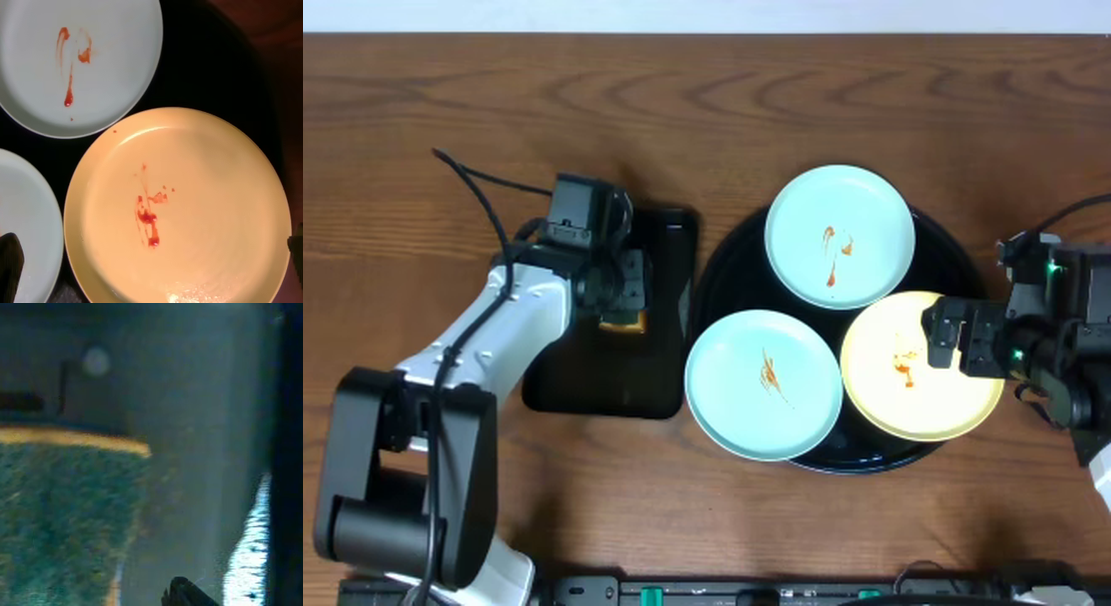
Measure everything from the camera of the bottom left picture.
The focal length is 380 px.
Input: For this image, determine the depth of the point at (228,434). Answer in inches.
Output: 5.7in
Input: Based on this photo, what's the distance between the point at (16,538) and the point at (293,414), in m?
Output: 0.103m
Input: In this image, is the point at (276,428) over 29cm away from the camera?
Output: No
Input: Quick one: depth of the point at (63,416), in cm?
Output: 12.0cm
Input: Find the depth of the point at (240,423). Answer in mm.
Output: 145mm
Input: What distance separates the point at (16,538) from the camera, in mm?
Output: 87mm
